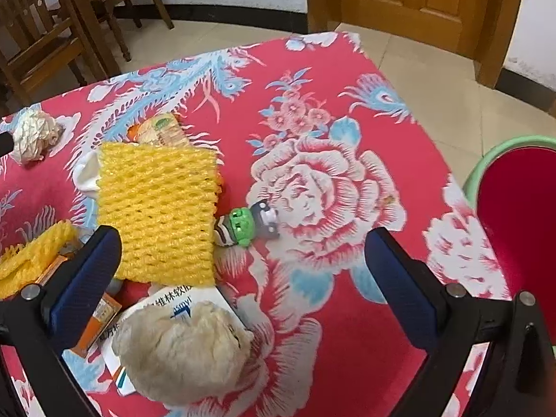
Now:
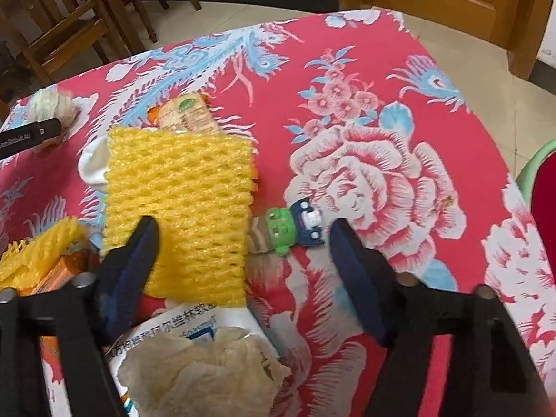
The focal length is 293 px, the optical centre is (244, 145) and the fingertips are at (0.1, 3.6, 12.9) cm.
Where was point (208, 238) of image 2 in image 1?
[183, 229]
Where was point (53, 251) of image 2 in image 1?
[52, 248]
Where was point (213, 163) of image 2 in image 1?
[185, 170]
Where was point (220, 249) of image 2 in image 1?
[192, 238]
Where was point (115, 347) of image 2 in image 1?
[108, 329]
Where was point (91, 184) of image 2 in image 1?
[83, 192]
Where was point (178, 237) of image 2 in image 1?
[158, 229]
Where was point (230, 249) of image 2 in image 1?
[200, 238]
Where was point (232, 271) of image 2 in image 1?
[202, 255]
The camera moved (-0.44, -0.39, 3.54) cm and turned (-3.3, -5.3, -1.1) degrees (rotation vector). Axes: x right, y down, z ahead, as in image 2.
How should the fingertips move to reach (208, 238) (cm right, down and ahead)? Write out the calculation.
Match in image 1: (183, 229)
Lens distortion: small
With the camera's turn undone = (183, 229) rotated by (3.3, 5.3, 1.1) degrees = (210, 209)
Shift in y = 209 - 238 = -29 px
Pixels from centre = 209 - 145 = 64 px
Depth = (focal length × move down - pixels from centre × move ahead) / shift = (293 × (-0.39) - 64 × 3.54) / (-29) = (-114.27 - 226.56) / (-29) = -340.83 / (-29) = 11.8 cm
Right of the camera ≈ -1.5 cm
Down from the camera ≈ 3.9 cm
Offset = (right, down, depth) - fingertips = (-1.5, 3.9, 11.8) - (0.1, 3.6, 12.9) = (-1.6, 0.3, -1.1) cm
Would closing now pinch that exact spot? yes
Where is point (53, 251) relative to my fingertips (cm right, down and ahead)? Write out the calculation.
Match in image 1: (52, 248)
Lens distortion: too large to triangulate
Depth by eye ≈ 13.1 cm
Right of the camera ≈ -10.7 cm
Down from the camera ≈ 6.0 cm
Offset = (right, down, depth) - fingertips = (-10.7, 6.0, 13.1) - (0.1, 3.6, 12.9) = (-10.8, 2.4, 0.2) cm
Would closing now pinch that exact spot? no
